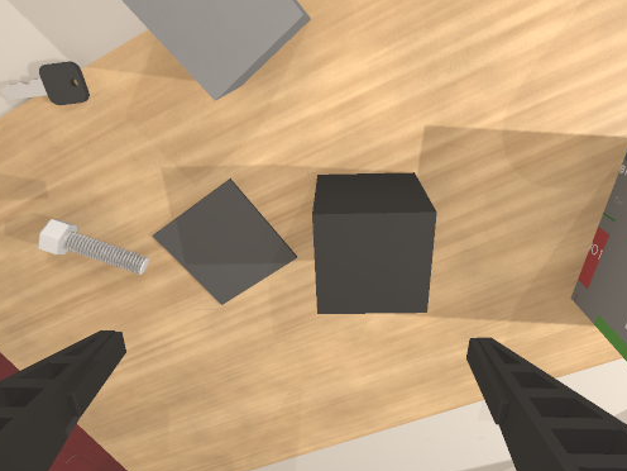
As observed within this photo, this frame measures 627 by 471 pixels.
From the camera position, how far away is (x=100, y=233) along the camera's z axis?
0.256 metres

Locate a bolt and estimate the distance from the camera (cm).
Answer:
(73,241), 24.5 cm

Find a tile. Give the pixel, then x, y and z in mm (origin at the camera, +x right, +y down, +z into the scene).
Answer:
[225,243], at (-55, 5, 252)

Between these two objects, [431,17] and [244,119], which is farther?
[244,119]

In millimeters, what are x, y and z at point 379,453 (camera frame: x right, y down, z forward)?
(57, 185, 344)

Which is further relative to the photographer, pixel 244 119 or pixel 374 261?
pixel 244 119

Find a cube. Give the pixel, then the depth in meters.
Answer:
[372, 243], 0.186 meters

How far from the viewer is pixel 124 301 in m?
0.280

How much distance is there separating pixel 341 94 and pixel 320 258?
8.9cm

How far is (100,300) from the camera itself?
0.921 feet

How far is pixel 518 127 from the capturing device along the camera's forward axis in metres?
0.211

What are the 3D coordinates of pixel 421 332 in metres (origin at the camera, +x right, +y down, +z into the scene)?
(0.077, 0.068, 0.279)

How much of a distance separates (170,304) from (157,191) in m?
0.083

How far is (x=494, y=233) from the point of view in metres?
0.241

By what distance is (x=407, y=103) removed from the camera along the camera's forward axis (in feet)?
0.686

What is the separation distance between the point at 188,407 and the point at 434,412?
19.4cm

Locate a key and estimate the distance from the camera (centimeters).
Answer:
(52, 85), 21.2 centimeters

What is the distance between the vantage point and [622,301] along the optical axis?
21.3 centimetres

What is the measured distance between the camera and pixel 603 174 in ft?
0.723

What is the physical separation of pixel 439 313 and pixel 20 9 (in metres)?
0.294
